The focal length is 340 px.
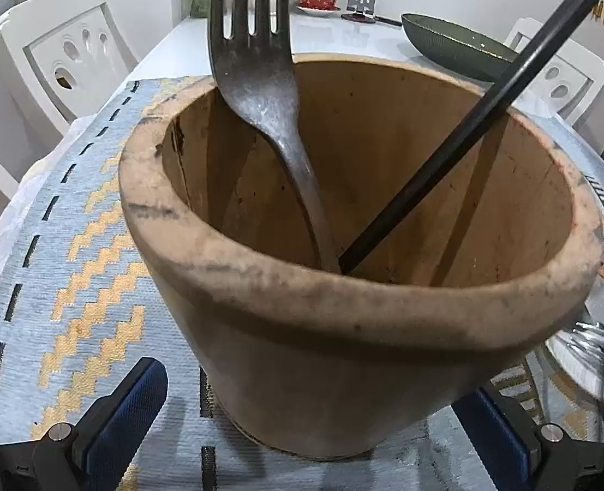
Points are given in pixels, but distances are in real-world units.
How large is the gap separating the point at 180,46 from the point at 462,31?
0.595 m

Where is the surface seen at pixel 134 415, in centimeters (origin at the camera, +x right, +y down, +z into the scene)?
(-5.1, 5.0, 8.2)

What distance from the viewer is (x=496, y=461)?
0.206 ft

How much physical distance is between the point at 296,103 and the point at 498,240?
65mm

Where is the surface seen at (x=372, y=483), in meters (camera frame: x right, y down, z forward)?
(0.030, 0.101, 0.114)

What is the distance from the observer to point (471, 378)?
0.127 feet

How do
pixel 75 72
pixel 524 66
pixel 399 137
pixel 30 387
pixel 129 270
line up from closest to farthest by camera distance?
1. pixel 524 66
2. pixel 399 137
3. pixel 30 387
4. pixel 129 270
5. pixel 75 72

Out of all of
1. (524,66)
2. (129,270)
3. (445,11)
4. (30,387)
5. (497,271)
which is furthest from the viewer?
(445,11)

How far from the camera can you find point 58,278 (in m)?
0.163

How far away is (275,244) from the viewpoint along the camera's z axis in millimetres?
122

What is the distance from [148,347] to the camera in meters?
0.147

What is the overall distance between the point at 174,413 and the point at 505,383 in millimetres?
169

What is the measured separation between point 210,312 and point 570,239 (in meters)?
0.054

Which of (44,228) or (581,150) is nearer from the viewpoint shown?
(44,228)

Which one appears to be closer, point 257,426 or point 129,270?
point 257,426

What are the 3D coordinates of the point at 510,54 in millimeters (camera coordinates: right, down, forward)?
(438, -414, 522)

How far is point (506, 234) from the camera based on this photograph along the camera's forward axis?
0.251 ft

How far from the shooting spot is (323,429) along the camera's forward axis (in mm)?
65

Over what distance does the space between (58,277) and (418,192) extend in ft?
0.648

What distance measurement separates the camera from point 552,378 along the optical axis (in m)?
0.147

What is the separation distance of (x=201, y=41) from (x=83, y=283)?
534mm

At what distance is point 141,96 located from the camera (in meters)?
0.339

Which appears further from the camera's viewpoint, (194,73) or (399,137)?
(194,73)
